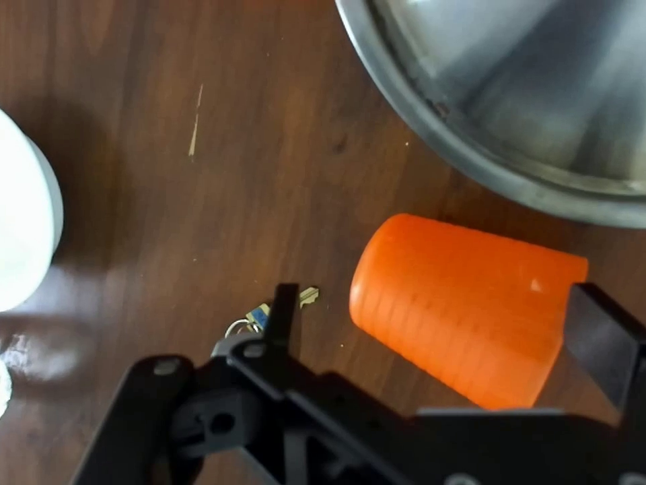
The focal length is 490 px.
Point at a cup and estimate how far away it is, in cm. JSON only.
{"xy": [466, 309], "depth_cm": 19.5}
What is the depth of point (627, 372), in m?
0.127
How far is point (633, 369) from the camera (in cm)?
12.4
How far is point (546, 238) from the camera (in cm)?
24.3
